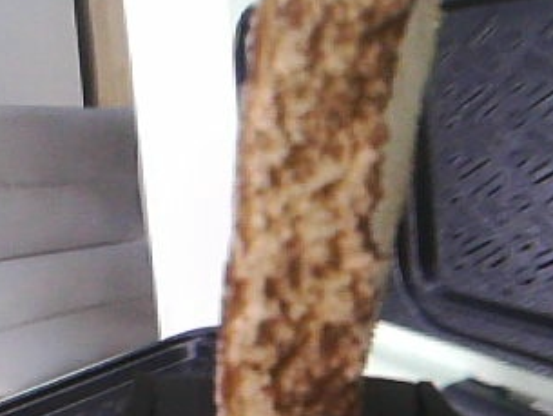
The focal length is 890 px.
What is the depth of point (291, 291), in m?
0.09
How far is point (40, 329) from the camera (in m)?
1.51
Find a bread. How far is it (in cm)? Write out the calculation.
Location: (330, 102)
Edge pixels: (238, 182), (400, 205)
Size in pixels = sqrt((400 - 238)**2 + (205 - 182)**2) = 164 px
Physical size ~ 1.6 cm
Distance from the camera = focal length * physical size / size in pixels = 890 * 1.6 / 164 = 8.7 cm
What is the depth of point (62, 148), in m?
1.53
